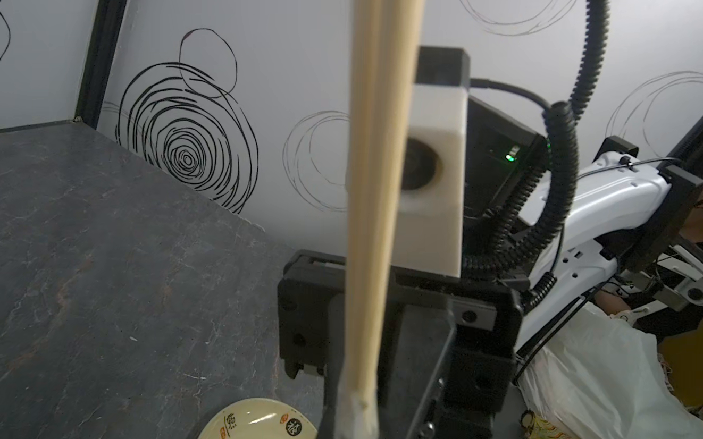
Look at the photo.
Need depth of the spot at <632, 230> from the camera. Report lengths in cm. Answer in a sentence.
Along the camera's viewing axis, the spot at <632, 230> is 37.3 cm out.

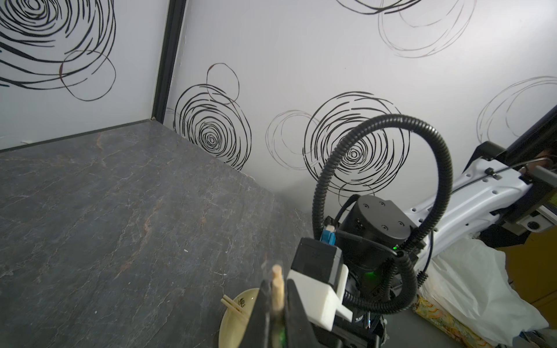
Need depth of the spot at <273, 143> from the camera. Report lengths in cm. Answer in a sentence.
Along the camera's viewing axis, the spot at <273, 143> is 67.0 cm out.

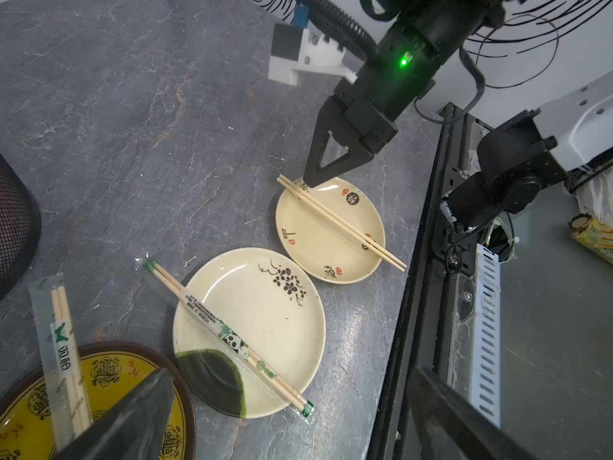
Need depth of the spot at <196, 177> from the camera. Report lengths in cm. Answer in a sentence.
Along the camera's viewing axis, the spot at <196, 177> is 32.6 cm out.

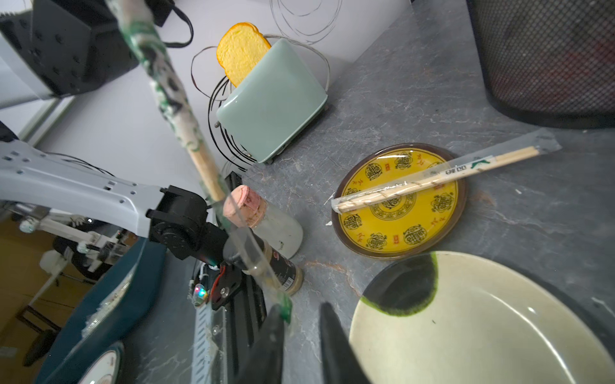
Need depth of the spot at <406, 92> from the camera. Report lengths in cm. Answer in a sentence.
Along the camera's viewing axis, the spot at <406, 92> is 36.8 cm out.

